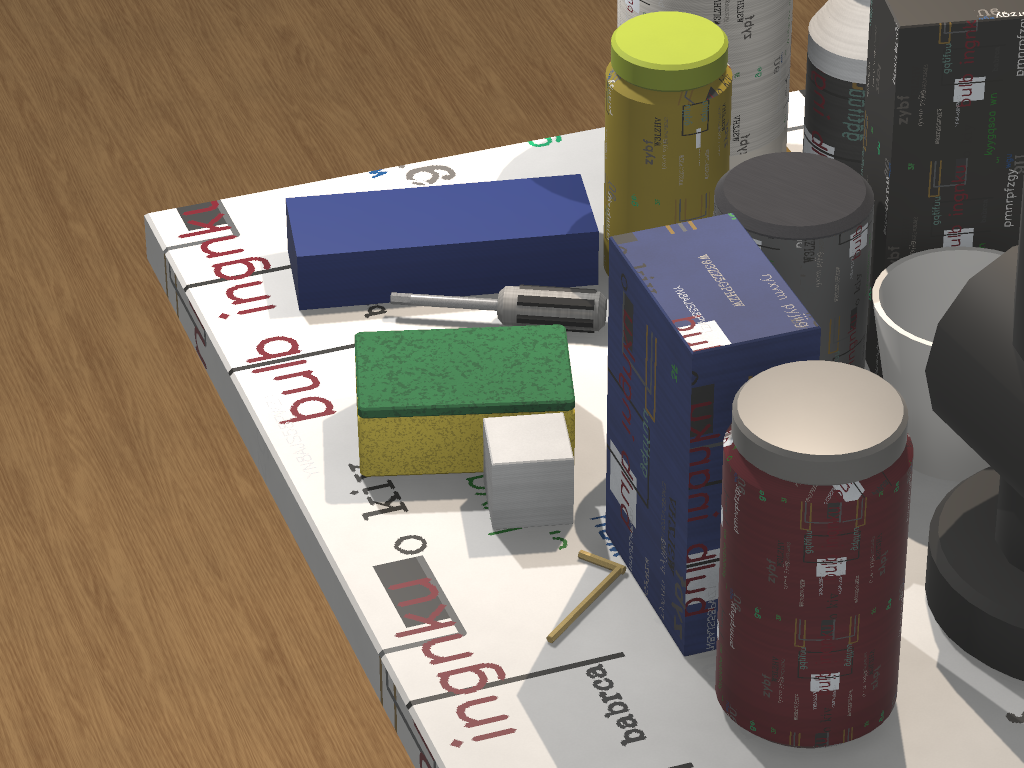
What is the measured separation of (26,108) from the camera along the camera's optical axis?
3.319 m

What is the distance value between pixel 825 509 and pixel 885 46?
0.301 meters

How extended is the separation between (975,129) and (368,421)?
0.309 m

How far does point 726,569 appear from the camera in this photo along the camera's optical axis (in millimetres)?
1570

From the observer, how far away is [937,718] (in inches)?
63.55

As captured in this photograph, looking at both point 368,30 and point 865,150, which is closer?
point 865,150

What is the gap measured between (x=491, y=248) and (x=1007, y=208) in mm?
262

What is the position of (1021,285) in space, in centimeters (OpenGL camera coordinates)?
(21.1, 4.1, -157.7)

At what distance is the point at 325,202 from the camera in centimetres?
190.0

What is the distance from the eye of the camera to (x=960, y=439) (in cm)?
173.7

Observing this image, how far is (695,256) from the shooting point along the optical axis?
5.312ft

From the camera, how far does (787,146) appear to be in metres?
2.004

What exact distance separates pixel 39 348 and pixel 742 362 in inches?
59.60

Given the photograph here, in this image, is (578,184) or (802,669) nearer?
(802,669)

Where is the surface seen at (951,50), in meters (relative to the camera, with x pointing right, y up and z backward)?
(0.198, 0.151, -1.718)

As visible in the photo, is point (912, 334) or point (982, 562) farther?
point (912, 334)

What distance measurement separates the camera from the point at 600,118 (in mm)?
3302

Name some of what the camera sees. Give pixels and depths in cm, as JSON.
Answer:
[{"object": "jar", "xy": [664, 122], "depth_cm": 181.8}, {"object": "screwdriver", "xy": [528, 306], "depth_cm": 184.9}]
